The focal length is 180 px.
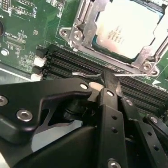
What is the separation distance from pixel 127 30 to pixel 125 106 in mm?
67

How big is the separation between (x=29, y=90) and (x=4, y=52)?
123mm

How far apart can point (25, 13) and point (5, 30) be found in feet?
0.097

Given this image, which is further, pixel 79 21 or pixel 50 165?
pixel 79 21

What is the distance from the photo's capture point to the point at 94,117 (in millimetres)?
101

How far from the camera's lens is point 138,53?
156 millimetres

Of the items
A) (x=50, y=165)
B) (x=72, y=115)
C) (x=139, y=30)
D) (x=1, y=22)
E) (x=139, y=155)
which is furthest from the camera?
(x=1, y=22)

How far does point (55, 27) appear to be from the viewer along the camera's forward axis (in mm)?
164

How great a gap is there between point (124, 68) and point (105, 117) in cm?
9.9

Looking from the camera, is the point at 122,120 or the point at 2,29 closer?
the point at 122,120

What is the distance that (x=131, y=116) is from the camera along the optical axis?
0.346 feet

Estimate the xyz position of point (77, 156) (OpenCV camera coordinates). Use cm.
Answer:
(-0.2, 2.9, 6.9)

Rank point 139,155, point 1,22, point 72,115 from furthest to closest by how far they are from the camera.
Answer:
point 1,22 → point 72,115 → point 139,155

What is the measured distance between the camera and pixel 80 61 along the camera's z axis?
0.178 m

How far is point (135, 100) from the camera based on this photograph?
0.643ft

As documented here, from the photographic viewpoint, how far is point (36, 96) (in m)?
0.084

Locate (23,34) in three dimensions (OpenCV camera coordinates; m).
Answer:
(-0.058, -0.047, 0.174)

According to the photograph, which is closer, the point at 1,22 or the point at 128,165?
the point at 128,165

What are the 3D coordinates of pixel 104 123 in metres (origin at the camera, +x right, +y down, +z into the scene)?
(0.010, 0.019, 0.082)

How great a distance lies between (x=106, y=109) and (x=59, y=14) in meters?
0.102

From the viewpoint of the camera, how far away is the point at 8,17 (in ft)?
0.546

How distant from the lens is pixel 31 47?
0.598 ft

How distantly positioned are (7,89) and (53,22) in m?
0.100
